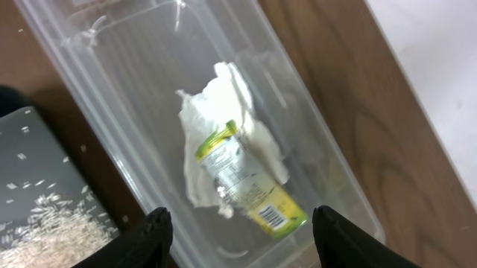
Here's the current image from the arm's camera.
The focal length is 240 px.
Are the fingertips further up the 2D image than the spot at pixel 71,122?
No.
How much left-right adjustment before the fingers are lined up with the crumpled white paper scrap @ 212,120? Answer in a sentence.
The side offset from the fingertips to the crumpled white paper scrap @ 212,120 works out to 1.0 inches left.
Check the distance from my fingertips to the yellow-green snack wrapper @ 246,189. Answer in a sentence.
Right now, the yellow-green snack wrapper @ 246,189 is 5.1 inches from the gripper tips.
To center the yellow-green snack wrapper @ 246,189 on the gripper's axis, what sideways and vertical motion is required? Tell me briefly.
Shift 0.2 inches right and 2.8 inches down.
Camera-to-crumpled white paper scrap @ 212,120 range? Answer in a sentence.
The photo places the crumpled white paper scrap @ 212,120 at a depth of 9.1 inches.
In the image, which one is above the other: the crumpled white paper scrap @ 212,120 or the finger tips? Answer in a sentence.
In the image, the crumpled white paper scrap @ 212,120 is above the finger tips.
